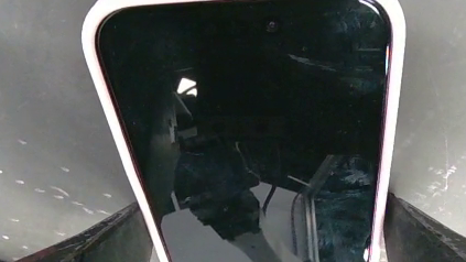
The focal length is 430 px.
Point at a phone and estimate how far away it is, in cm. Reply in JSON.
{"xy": [249, 85], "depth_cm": 11.3}
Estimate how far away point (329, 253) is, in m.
0.15
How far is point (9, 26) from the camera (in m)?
0.11
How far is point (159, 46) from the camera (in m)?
0.11
